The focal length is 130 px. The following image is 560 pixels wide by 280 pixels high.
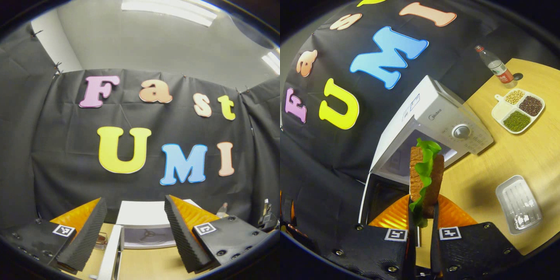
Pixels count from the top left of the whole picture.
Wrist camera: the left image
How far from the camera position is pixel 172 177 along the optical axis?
780 mm

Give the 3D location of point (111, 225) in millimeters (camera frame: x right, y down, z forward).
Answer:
(-188, 677, 660)

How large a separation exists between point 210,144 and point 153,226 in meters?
0.779

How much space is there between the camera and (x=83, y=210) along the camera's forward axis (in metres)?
0.104

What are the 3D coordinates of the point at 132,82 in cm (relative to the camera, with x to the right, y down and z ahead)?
(-6.1, -55.2, 94.4)

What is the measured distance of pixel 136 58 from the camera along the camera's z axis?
1.904 meters

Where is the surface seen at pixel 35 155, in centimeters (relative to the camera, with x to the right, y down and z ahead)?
(-76.2, 12.8, 66.8)

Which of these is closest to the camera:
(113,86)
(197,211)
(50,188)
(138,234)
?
(197,211)

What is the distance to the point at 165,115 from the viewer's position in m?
0.892

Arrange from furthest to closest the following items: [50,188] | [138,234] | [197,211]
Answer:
[50,188] > [138,234] > [197,211]

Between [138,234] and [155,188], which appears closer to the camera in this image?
[138,234]

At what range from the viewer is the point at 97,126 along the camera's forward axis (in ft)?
2.664

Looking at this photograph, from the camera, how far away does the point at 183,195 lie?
29.85 inches

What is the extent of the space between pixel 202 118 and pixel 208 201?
74.7cm

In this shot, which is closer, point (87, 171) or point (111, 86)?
point (87, 171)

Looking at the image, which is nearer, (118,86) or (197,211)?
(197,211)

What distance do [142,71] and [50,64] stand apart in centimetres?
89.8

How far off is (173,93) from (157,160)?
0.624 metres

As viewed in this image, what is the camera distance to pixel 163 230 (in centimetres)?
54.6

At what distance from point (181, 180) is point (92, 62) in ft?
9.199

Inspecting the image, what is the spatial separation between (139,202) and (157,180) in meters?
0.198

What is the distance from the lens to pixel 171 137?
848 millimetres

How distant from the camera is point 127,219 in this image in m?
0.438
